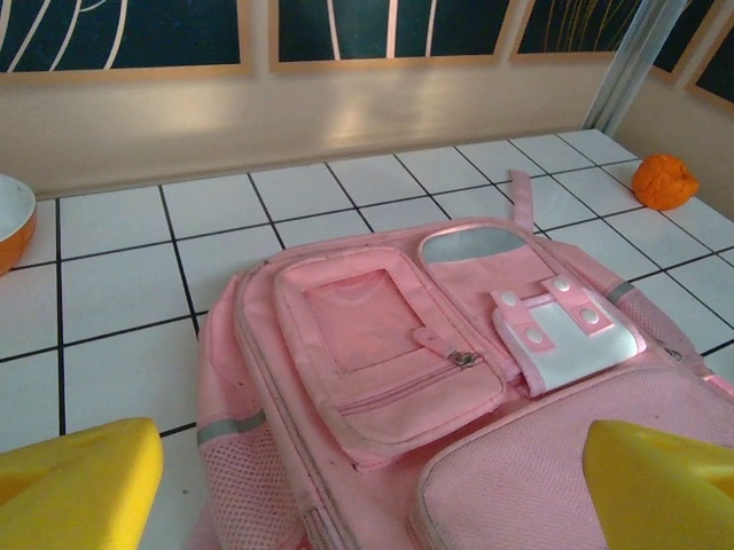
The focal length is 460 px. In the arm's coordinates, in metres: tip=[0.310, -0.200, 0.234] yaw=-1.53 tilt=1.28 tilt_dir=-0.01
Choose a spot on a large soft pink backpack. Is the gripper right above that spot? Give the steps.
Large soft pink backpack: pixel (406, 384)
Going straight down, the gripper lands: below the picture
Offset right in the picture: about 0.043 m
Offset up in the picture: about 0.107 m
Picture right, in the arm's axes = (cos(yaw), sin(yaw)) = (cos(-1.53), sin(-1.53)) = (0.041, -0.999)
Picture up, in the arm's axes = (-sin(yaw), cos(yaw)) = (0.999, 0.041)
Move = offset right * picture right + offset up * picture up = 0.043 * (0.041, -0.999) + 0.107 * (0.999, 0.041) = (0.109, -0.039) m
Goal = tip + move = (0.310, -0.200) + (0.109, -0.039) = (0.419, -0.239) m
Length of the move = sqrt(0.109^2 + (-0.039)^2) = 0.116 m
Lined up (within 0.02 m)? 0.116 >= 0.02, so no
